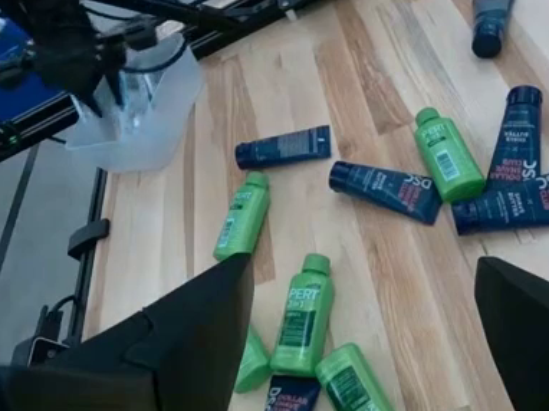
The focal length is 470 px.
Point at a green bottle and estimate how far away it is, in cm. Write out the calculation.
Position in the image: (302, 311)
Edges: (292, 374), (322, 255)
Span in the image = √((322 − 292)² + (374 − 255)²) = 123 px
Physical span ≈ 10.0 cm
Depth = focal length × physical span ÷ span in the image = 470 × 10.0 ÷ 123 = 38.2 cm
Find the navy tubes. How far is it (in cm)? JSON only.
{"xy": [525, 203], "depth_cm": 35.5}
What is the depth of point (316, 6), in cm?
65.7
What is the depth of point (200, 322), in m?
0.073
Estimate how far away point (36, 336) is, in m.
0.445
